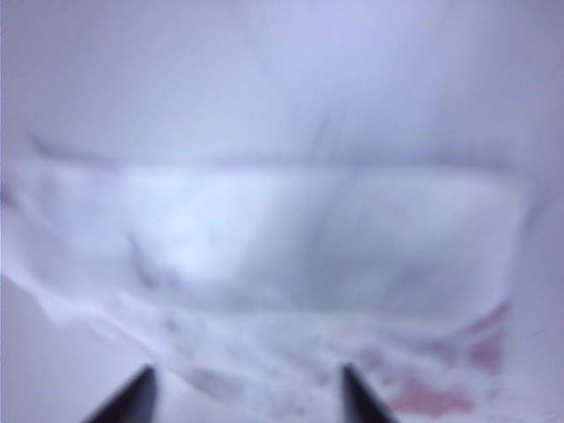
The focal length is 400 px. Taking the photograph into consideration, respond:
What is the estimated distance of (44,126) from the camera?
14.2 cm

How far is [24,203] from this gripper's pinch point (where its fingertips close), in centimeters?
11.3

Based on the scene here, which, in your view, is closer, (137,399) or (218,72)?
(137,399)

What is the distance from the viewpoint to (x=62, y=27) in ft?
0.43

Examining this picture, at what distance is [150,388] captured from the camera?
8.4 centimetres

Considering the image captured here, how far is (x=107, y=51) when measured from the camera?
0.13 meters

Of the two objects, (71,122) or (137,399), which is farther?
(71,122)

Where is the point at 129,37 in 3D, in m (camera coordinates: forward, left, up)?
(0.126, 0.049, 0.054)

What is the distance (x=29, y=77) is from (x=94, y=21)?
0.109ft

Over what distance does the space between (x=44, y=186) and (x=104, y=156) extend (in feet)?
0.10

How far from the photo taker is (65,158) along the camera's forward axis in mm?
144

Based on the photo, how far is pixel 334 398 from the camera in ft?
0.48

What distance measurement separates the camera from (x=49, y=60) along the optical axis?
5.32 inches

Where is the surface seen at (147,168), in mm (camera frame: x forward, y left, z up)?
(140, 48, 14)

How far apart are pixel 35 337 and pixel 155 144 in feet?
0.33

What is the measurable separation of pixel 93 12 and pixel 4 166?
67 mm

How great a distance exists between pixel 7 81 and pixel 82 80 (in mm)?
31

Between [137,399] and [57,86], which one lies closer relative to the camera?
[137,399]

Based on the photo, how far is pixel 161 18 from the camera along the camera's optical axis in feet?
0.40

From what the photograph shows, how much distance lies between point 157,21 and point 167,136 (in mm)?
35

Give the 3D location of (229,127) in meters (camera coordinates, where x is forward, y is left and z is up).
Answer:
(0.130, 0.019, 0.027)

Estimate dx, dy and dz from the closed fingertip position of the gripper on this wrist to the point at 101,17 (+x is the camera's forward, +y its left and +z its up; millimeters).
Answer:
(31, 49, 98)

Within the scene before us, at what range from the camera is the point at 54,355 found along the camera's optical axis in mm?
167
